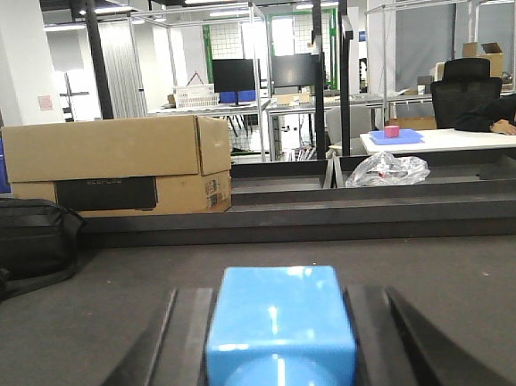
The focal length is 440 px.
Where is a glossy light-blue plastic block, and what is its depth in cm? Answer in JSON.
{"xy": [279, 325], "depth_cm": 8.7}
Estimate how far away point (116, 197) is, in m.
1.007
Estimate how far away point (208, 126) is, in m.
1.014
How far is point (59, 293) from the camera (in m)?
0.827
